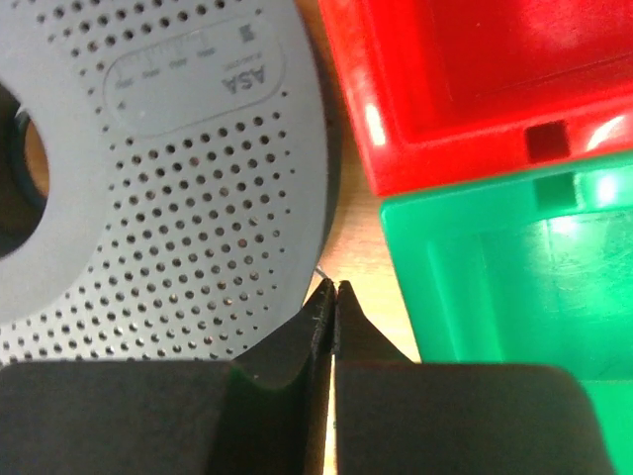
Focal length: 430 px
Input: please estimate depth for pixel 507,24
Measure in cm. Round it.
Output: Close to 13 cm.
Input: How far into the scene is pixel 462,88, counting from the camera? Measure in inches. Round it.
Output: Estimated at 6 in.
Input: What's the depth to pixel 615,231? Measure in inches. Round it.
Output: That's 6 in.
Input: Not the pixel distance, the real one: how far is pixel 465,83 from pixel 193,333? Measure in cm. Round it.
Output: Approximately 15 cm.
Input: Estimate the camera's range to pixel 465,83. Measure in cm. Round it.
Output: I'd estimate 14 cm.
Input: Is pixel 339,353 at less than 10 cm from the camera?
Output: Yes.
